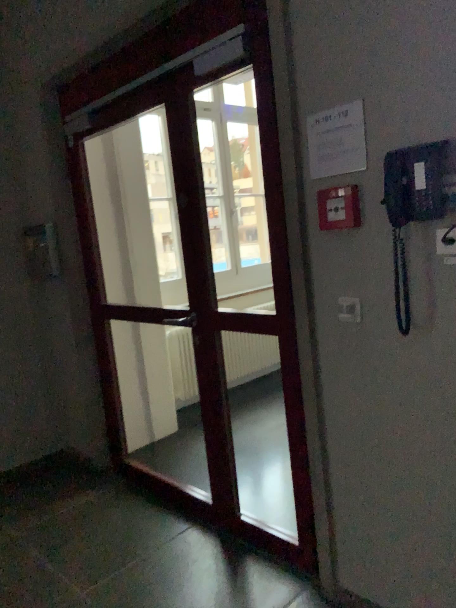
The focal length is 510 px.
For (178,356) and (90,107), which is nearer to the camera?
(90,107)

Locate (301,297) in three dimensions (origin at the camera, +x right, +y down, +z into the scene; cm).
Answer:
(27, 0, 182)

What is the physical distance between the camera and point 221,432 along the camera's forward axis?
7.64 ft

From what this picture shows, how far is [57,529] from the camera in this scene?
8.66 feet

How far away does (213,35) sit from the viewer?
6.54 ft

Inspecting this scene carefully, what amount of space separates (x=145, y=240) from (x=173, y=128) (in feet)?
4.64

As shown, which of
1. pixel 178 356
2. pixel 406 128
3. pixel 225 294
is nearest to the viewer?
pixel 406 128

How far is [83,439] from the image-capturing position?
345 cm

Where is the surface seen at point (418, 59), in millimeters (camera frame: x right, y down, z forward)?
(531, -661, 1409)

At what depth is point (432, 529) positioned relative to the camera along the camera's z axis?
1.63 meters

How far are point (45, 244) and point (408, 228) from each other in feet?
8.22

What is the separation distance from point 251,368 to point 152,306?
1.37m

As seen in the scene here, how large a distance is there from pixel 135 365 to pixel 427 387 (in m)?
2.38

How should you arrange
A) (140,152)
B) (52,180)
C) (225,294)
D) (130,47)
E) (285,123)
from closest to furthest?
(285,123) < (130,47) < (52,180) < (140,152) < (225,294)

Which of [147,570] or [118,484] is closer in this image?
[147,570]

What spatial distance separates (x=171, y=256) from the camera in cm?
459

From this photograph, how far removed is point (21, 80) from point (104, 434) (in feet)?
7.61

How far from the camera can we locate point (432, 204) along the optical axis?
55.1 inches

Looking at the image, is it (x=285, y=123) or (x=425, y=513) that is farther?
(x=285, y=123)

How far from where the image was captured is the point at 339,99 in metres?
1.61

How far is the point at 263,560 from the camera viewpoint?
2.20 metres

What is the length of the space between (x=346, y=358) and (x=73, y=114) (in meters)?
2.09

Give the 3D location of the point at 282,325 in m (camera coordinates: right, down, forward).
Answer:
(0.21, 0.11, 1.94)
